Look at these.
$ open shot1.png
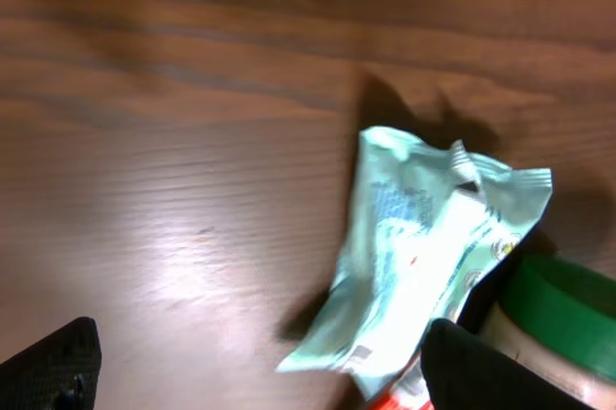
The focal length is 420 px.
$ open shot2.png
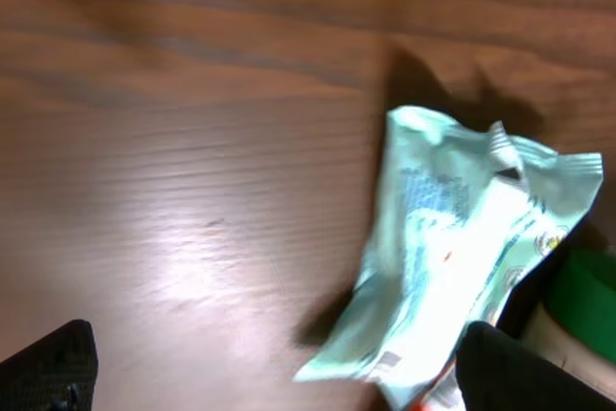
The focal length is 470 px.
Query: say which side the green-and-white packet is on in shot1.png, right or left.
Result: right
